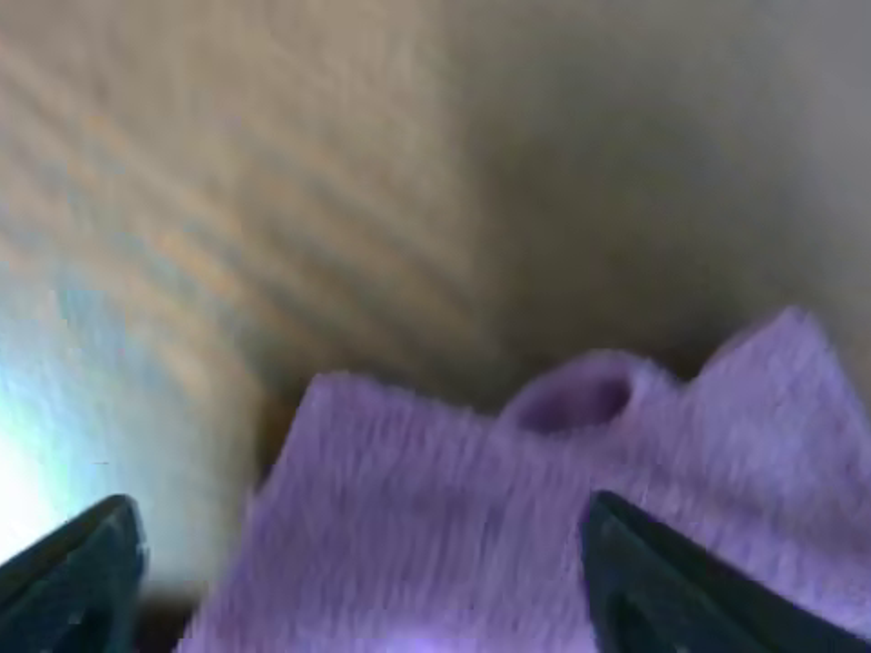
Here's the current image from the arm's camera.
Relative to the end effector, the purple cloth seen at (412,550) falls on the right.
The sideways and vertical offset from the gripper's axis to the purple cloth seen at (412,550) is 0.012 metres to the right and 0.021 metres down.
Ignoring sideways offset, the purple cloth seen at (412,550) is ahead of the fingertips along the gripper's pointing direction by 0.018 metres.
